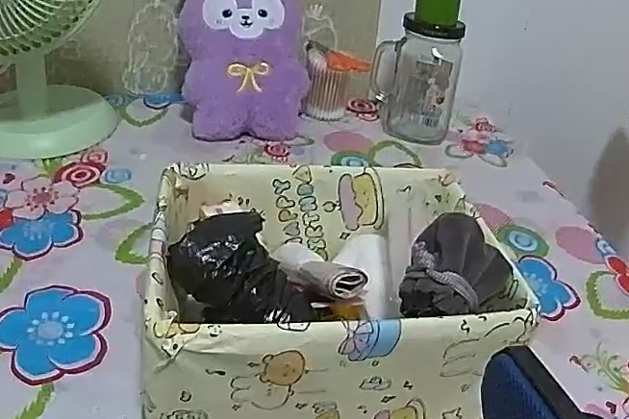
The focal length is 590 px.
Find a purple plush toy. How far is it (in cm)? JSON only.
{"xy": [241, 48], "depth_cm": 62.5}
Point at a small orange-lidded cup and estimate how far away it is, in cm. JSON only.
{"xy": [328, 86], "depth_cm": 69.2}
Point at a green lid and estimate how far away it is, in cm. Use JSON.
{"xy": [440, 2], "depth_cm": 59.8}
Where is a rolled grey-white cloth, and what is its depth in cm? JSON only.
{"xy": [328, 274], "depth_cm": 31.2}
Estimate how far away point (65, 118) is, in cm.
62.5
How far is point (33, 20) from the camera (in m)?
0.50
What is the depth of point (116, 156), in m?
0.60
